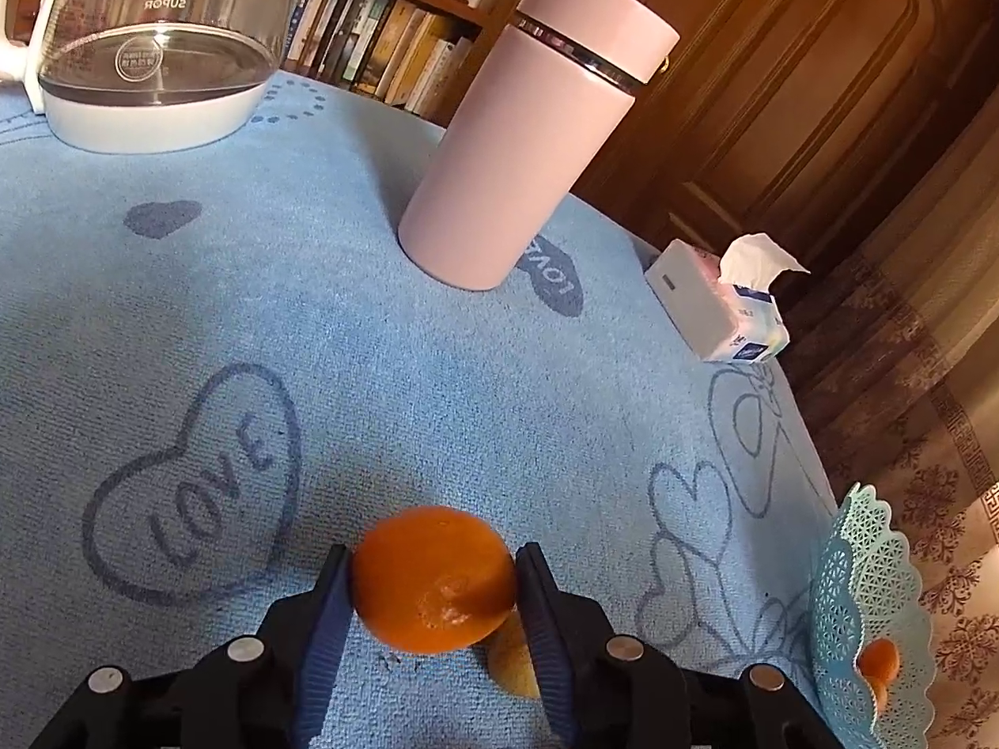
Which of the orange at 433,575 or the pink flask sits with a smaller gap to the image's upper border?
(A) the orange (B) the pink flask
(B) the pink flask
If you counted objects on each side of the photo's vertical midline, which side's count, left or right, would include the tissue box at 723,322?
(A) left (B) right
(B) right
